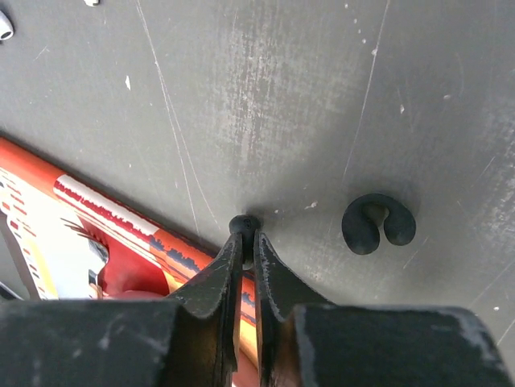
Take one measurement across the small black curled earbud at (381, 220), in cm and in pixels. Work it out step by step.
Physical span: about 2.6 cm
Edge pixels: (342, 230), (411, 213)
Apparent span = sqrt((411 - 342)^2 + (230 - 213)^2) = 71 px
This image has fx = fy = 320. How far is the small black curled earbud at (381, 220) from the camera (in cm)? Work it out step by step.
Distance = focal length * physical span / apparent span = 320 * 2.6 / 71 = 11.7 cm
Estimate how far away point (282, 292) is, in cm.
8.1
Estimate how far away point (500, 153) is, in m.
0.10
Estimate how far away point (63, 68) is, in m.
0.18
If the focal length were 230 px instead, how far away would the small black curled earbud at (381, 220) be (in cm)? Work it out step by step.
Distance = focal length * physical span / apparent span = 230 * 2.6 / 71 = 8.4 cm
